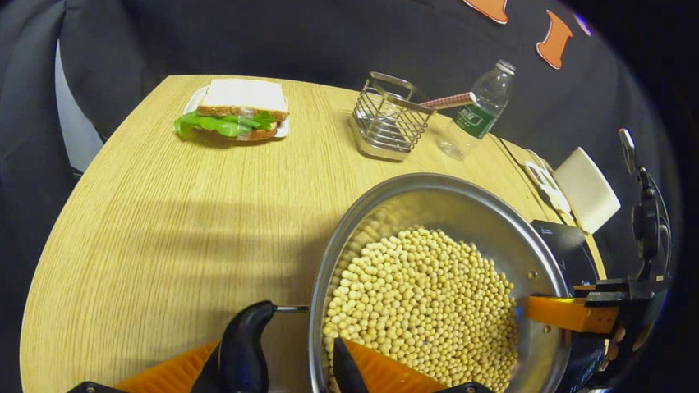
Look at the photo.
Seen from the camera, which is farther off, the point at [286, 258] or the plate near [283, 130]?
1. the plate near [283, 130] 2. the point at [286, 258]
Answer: 1
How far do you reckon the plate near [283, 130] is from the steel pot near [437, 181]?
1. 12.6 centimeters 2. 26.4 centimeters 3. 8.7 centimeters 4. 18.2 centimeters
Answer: 4
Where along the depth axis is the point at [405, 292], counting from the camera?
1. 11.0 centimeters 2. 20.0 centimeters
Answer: 2
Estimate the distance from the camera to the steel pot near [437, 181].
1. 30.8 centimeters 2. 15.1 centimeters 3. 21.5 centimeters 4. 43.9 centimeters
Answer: 3
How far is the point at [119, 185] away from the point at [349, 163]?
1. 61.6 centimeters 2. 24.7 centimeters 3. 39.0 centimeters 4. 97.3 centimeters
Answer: 2
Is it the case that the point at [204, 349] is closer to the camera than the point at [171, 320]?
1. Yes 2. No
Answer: 1
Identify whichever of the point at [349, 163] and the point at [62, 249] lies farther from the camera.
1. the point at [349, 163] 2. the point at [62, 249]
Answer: 1
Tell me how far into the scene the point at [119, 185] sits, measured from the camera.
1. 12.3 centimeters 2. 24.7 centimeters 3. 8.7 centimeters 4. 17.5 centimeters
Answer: 4
